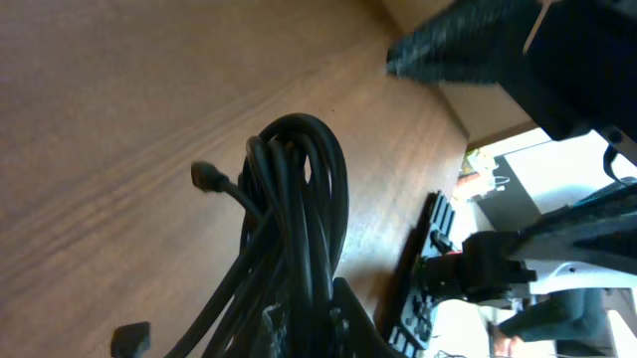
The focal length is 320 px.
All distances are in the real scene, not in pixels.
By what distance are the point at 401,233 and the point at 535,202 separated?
2515 mm

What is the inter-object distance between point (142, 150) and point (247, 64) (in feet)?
0.637

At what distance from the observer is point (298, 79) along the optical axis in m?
0.495

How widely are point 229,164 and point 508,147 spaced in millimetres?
2622

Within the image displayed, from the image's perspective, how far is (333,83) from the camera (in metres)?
0.552

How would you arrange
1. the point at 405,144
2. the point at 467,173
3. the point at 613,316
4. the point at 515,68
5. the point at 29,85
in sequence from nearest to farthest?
the point at 515,68
the point at 29,85
the point at 405,144
the point at 613,316
the point at 467,173

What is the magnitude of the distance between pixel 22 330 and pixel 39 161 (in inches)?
4.91

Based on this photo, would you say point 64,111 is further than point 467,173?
No

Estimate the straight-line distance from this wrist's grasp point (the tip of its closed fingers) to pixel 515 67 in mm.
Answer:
162

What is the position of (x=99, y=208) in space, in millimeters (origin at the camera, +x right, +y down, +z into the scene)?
(-186, 24, 271)

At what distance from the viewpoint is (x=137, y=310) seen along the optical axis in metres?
0.265

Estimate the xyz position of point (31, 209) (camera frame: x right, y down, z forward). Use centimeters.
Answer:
(-21.8, 2.3, 24.2)

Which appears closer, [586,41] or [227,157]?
[586,41]

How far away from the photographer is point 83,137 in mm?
281

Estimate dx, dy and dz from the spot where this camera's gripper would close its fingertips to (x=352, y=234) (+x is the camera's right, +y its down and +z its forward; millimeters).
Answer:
(49, 44, 364)

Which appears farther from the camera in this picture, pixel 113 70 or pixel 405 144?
pixel 405 144

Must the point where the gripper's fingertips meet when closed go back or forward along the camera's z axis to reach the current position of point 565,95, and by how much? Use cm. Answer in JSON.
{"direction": "forward", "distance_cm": 5.6}

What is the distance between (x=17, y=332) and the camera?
21.7cm

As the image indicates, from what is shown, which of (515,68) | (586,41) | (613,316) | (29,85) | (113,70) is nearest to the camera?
(586,41)

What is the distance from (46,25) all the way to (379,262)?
467 millimetres

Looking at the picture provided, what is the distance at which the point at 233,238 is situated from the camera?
0.341 m

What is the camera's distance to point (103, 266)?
26.0 centimetres

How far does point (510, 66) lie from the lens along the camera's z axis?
0.173m

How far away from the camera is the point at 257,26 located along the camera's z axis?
476 mm

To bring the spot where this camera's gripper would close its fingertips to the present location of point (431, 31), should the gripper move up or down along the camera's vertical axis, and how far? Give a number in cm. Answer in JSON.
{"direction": "up", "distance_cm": 10.1}

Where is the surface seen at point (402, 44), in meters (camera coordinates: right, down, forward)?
(0.038, -0.062, 0.147)

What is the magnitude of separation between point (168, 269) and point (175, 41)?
0.259 m
